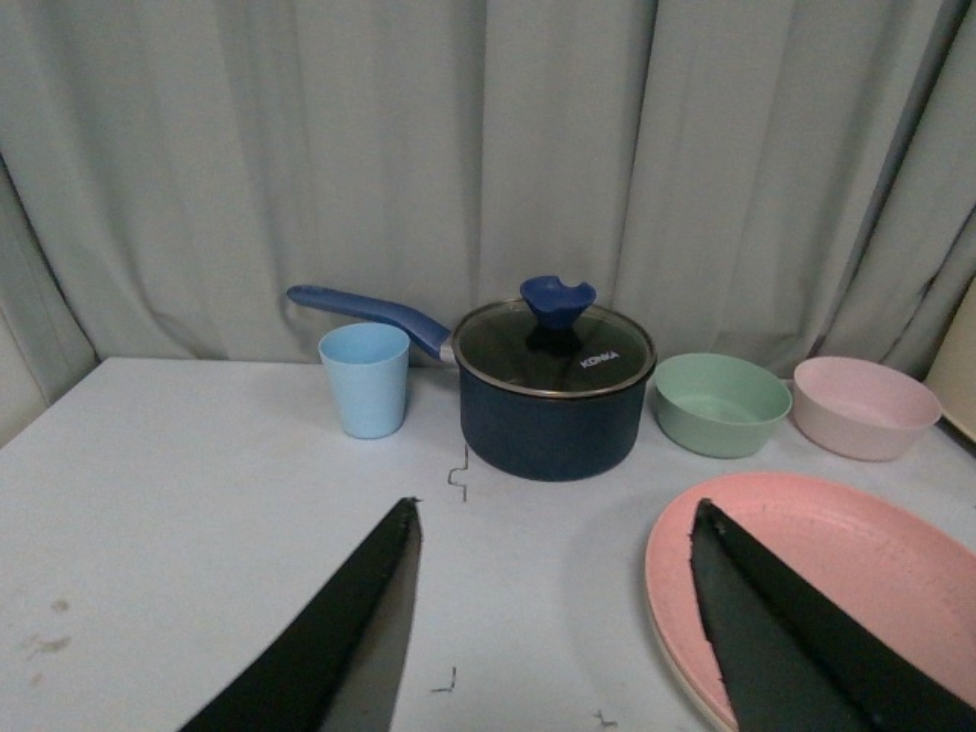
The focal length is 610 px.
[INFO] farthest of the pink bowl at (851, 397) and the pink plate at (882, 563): The pink bowl
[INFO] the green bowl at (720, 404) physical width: 12 centimeters
